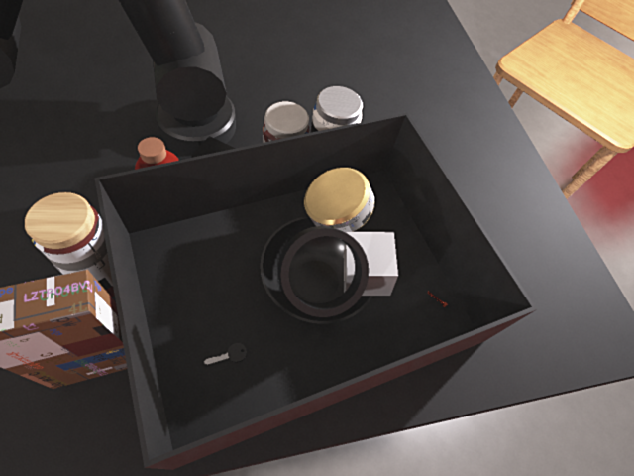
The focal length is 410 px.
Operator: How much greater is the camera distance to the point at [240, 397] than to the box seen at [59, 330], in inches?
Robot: Roughly 5.1 in.
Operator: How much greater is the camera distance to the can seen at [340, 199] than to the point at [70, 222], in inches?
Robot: Roughly 4.1 in.
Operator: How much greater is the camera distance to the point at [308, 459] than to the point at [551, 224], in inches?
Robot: Roughly 15.7 in.
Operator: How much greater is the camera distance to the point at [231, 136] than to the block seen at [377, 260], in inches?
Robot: Roughly 7.7 in.
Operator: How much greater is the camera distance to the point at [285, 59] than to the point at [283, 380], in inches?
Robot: Roughly 11.6 in.
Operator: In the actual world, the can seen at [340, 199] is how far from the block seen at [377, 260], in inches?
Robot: Roughly 3.6 in.
